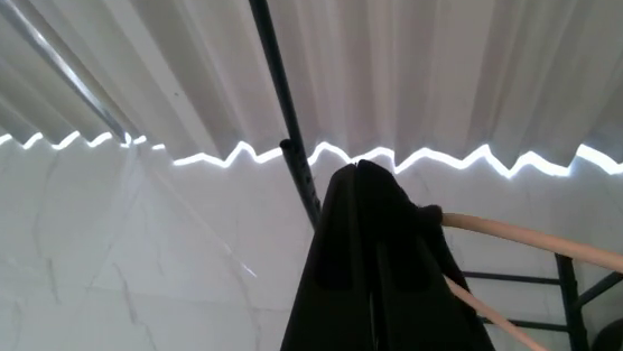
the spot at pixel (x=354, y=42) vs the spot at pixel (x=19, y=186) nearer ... the spot at pixel (x=354, y=42)
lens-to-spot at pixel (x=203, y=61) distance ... 1.28 meters
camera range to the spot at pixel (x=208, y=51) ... 1.23 meters
